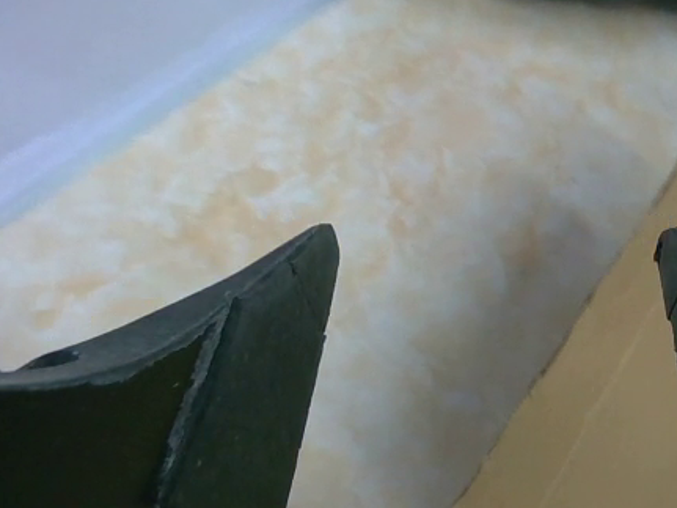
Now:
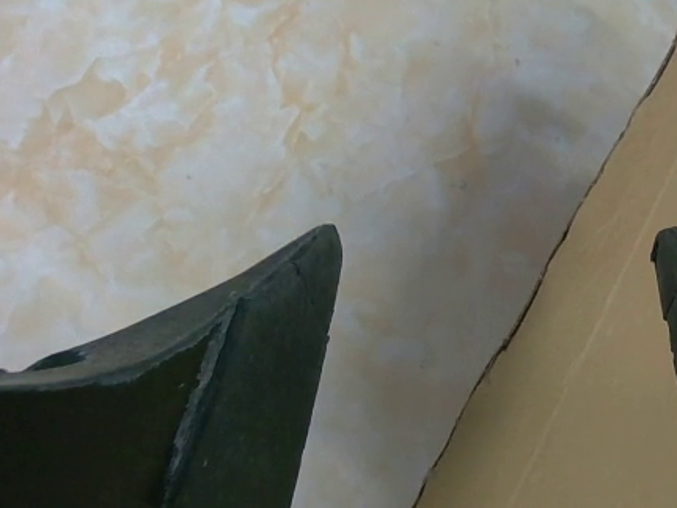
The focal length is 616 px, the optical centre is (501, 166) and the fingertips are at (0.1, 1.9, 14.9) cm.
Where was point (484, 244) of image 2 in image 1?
[535, 323]
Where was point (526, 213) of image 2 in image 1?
[569, 299]
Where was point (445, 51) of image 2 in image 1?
[516, 166]
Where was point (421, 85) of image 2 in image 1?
[495, 191]
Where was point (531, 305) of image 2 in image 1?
[557, 355]
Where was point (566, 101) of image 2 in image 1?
[610, 213]
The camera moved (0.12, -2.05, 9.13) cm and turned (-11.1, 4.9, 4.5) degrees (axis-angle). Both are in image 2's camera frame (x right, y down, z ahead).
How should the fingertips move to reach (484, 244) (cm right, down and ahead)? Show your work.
Same point in image 1: (535, 323)
Lens distortion: small
Without the rotation = (535, 323) rotated by (11.1, -4.9, -4.5) degrees = (489, 199)
Parallax in y = 199 - 244 = -45 px
Pixels from centre = 199 - 166 = 33 px
Depth = (focal length × move down - pixels from centre × move ahead) / parallax = (616 × (-2.05) - 33 × 9.13) / (-45) = (-1262.8 - 301.29) / (-45) = -1564.09 / (-45) = 34.8 cm
Right of the camera = (x - centre x) × depth / focal length = (484 - 501) × 34.8 / 616 = -1.0 cm
Down from the camera = (y - centre y) × depth / focal length = (244 - 166) × 34.8 / 616 = 4.4 cm
From the fingertips = (right, down, depth) - fingertips = (-1.0, 4.4, 34.8) - (0.1, 1.9, 14.9) = (-1.1, 2.5, 19.9) cm
Is that point where the fingertips would close? no
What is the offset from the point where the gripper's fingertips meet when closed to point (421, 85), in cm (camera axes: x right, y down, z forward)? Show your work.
Same point in image 1: (495, 191)
Lens distortion: small
Without the rotation = (495, 191) rotated by (11.1, -4.9, -4.5) degrees = (439, 73)
Parallax in x = 439 - 421 = 18 px
Pixels from centre = 439 - 501 = -62 px
Depth = (focal length × move right - pixels from centre × move ahead) / parallax = (616 × 0.12 - (-62) × 9.13) / 18 = (73.92 - (-566.06)) / 18 = 639.98 / 18 = 35.6 cm
Right of the camera = (x - centre x) × depth / focal length = (421 - 501) × 35.6 / 616 = -4.6 cm
Down from the camera = (y - centre y) × depth / focal length = (85 - 166) × 35.6 / 616 = -4.7 cm
From the fingertips = (right, down, depth) - fingertips = (-4.6, -4.7, 35.6) - (0.1, 1.9, 14.9) = (-4.7, -6.6, 20.7) cm
Is that point where the fingertips would close? no
